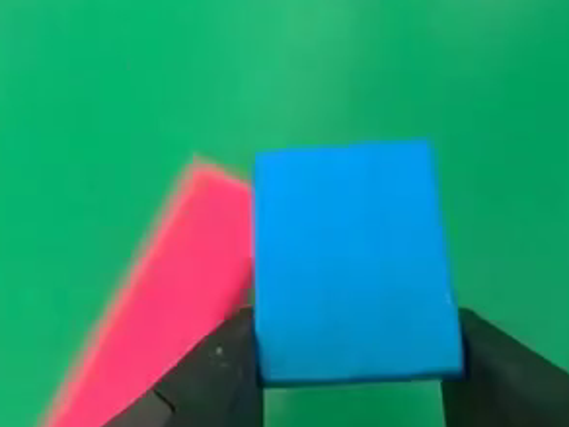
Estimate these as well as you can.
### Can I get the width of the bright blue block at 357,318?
0.027 meters wide.

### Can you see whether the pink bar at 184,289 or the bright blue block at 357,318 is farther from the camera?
The pink bar is more distant.

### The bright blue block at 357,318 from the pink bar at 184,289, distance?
Close to 0.060 meters.

